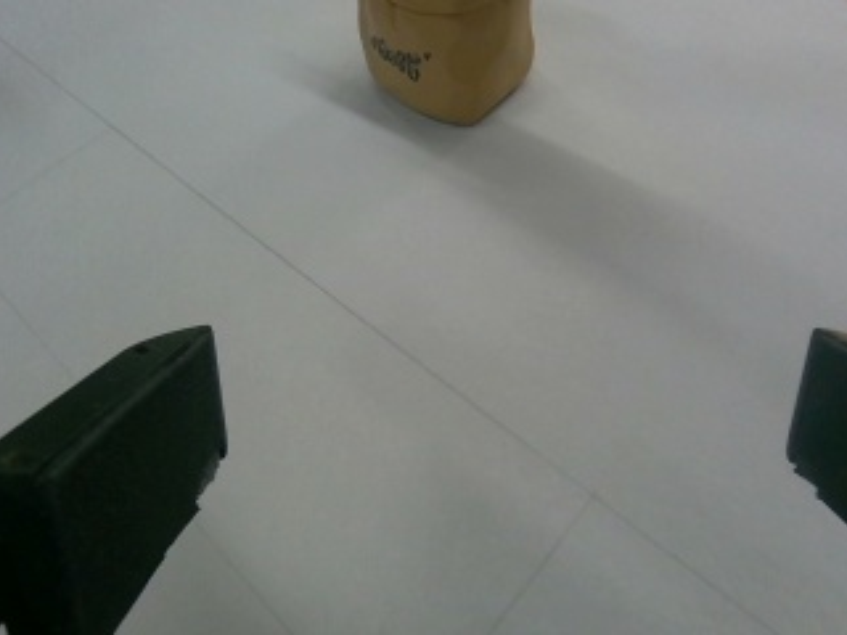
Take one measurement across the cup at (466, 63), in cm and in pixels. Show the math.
Real size: about 7.8 cm
Endpoints: (369, 63), (530, 63)
Size in the image = 530 - 369 = 161 px
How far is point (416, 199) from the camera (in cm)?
26.0
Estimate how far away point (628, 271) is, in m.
0.230
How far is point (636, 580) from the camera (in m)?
0.173
